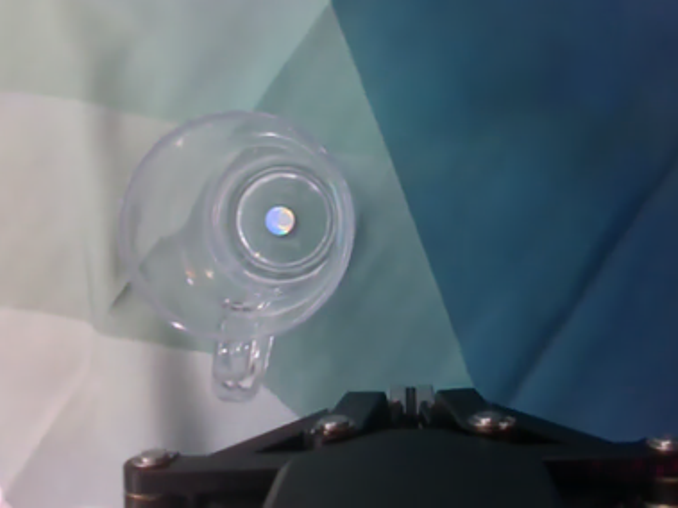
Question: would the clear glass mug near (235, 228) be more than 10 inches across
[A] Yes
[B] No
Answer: B

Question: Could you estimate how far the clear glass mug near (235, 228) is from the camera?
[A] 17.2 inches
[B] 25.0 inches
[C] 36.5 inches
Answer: A

